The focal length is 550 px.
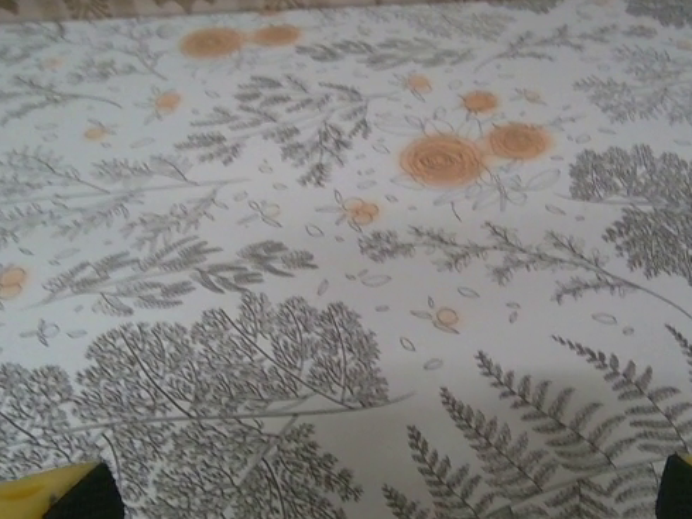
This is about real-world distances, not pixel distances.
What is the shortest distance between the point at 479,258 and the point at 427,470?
0.09 meters

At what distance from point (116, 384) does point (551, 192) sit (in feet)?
0.64

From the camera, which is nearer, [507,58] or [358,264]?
[358,264]

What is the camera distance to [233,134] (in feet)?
0.95

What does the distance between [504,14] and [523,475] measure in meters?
0.31

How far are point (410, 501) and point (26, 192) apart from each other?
0.735 feet

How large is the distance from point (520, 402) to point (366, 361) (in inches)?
2.14

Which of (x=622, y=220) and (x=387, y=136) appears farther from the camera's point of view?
(x=387, y=136)

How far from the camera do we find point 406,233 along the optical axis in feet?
0.77

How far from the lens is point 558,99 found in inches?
11.67

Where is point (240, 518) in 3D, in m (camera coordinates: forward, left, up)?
(0.161, 0.031, -0.076)

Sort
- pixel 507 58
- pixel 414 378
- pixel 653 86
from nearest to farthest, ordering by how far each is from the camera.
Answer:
pixel 414 378, pixel 653 86, pixel 507 58

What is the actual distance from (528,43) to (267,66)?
162mm

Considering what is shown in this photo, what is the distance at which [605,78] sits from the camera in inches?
12.15

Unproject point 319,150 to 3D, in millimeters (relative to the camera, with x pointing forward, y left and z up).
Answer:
(277, 13, 54)

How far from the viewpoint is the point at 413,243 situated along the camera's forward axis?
0.756 feet

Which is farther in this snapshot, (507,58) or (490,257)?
(507,58)

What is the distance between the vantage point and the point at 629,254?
0.22 m

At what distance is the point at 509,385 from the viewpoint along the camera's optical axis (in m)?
0.18

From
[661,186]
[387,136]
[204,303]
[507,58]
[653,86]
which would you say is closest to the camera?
[204,303]

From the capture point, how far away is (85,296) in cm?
22.2

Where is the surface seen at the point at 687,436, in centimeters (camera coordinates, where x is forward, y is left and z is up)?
(16.7, -10.9, -5.7)

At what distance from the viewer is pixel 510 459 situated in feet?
0.55
